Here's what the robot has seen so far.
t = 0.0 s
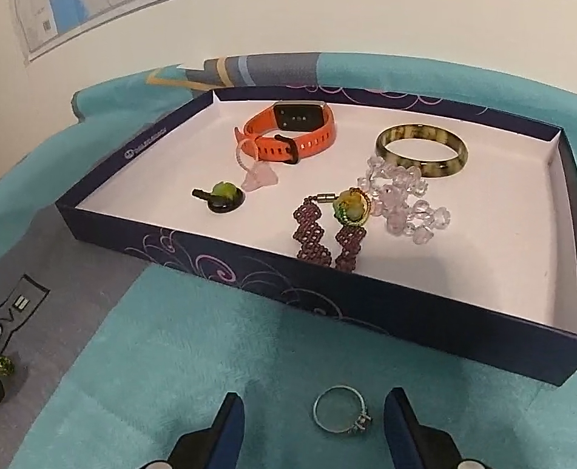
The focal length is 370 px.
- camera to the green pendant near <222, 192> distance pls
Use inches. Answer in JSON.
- {"value_in": 8.5}
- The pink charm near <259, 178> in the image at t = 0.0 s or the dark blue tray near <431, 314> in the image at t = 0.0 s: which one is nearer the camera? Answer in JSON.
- {"value": "dark blue tray"}
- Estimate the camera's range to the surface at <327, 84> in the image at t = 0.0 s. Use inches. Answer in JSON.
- {"value_in": 13.4}
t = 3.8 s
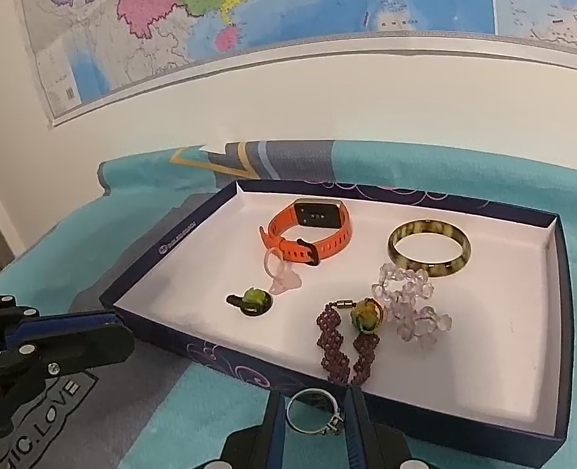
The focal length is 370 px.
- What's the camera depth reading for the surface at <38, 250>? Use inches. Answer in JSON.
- {"value_in": 17.7}
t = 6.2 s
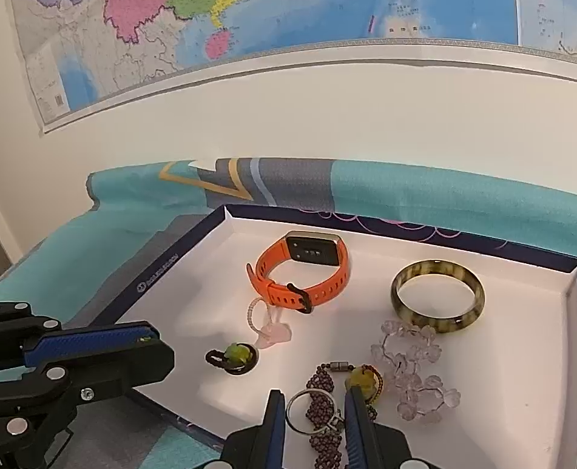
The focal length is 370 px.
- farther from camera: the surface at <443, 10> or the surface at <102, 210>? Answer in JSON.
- {"value": "surface at <102, 210>"}
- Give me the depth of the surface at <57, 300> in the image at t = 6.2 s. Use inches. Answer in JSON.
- {"value_in": 12.7}
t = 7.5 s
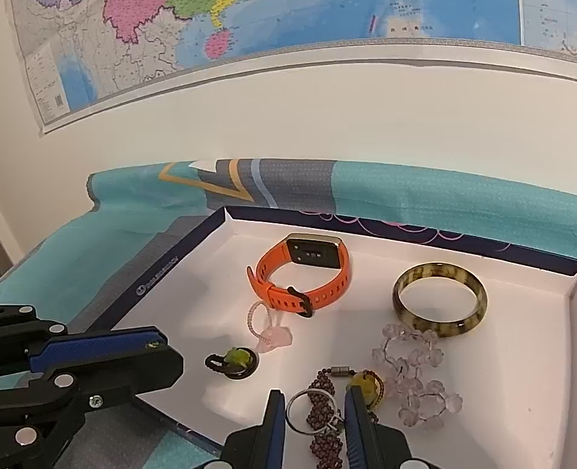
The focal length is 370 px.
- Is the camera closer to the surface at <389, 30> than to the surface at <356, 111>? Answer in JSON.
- {"value": true}
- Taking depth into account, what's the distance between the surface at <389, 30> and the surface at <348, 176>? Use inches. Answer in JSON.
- {"value_in": 5.4}
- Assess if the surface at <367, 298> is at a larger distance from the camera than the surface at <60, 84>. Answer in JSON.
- {"value": false}
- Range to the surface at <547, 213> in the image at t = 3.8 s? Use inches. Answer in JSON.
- {"value_in": 9.0}
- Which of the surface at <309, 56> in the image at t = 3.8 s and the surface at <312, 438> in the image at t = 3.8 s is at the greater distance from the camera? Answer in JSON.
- {"value": "surface at <309, 56> in the image at t = 3.8 s"}
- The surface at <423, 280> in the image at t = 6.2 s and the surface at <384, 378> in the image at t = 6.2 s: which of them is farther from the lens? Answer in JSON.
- {"value": "surface at <423, 280> in the image at t = 6.2 s"}
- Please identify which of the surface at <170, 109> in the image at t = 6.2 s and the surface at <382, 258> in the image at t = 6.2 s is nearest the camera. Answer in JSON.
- {"value": "surface at <382, 258> in the image at t = 6.2 s"}
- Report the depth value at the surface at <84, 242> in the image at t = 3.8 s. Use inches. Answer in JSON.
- {"value_in": 16.5}
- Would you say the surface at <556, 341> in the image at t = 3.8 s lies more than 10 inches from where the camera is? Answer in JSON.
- {"value": false}
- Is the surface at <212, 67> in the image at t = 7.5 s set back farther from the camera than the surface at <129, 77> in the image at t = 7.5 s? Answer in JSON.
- {"value": false}
